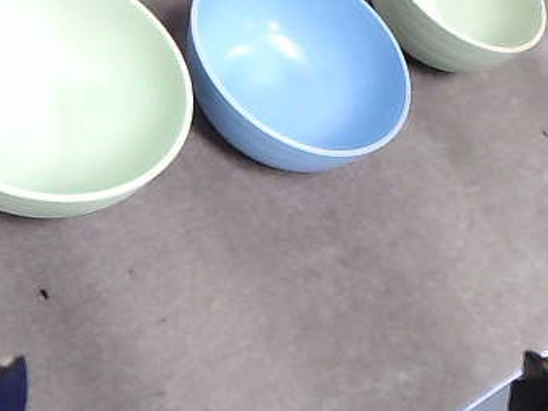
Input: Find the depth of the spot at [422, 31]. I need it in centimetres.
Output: 49.6 centimetres from the camera.
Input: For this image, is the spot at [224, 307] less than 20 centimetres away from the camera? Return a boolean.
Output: False
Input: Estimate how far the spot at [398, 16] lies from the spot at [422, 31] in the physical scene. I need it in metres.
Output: Somewhere around 0.019 metres.
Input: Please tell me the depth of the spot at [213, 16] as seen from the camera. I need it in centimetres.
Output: Roughly 42.5 centimetres.
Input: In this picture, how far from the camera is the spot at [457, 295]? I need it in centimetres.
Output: Close to 44.8 centimetres.
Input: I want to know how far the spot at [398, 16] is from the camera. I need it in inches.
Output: It's roughly 19.6 inches from the lens.
